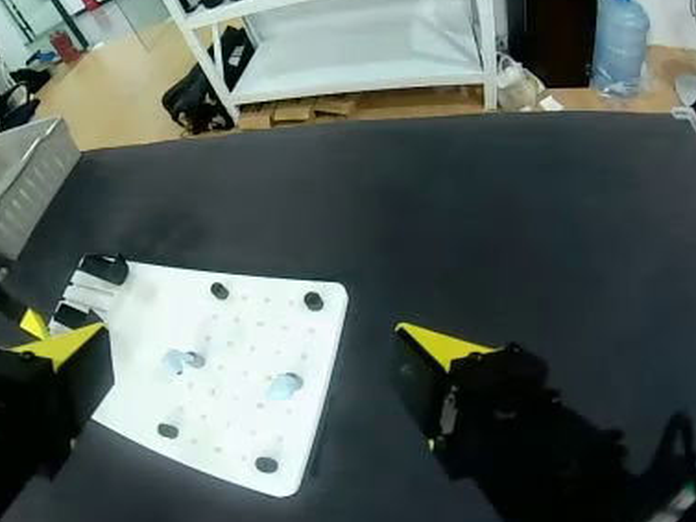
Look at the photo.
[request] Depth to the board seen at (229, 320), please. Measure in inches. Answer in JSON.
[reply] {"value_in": 11.6}
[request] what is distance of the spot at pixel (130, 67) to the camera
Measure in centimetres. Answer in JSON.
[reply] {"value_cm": 243.7}
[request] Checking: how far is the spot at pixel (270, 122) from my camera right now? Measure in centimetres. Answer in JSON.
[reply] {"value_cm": 156.7}
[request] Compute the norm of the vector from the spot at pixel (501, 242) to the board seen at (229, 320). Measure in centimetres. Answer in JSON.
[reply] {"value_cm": 21.7}
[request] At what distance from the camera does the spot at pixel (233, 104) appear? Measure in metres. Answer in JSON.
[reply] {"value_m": 1.584}
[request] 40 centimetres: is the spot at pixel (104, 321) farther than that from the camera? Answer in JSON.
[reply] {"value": false}
